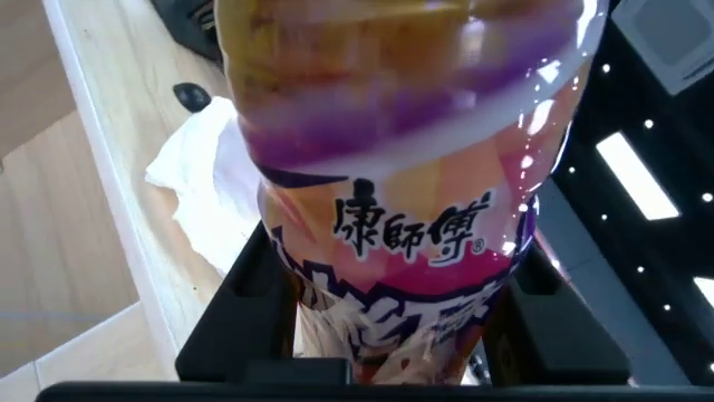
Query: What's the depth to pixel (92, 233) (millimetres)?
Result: 1063 millimetres
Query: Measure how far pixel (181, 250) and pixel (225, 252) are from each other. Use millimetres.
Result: 50 millimetres
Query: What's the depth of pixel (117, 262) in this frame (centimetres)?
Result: 101.1 centimetres
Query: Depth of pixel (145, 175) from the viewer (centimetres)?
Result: 38.9 centimetres
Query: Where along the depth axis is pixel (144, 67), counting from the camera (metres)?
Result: 0.573 metres
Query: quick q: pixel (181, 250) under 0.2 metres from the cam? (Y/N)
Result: N
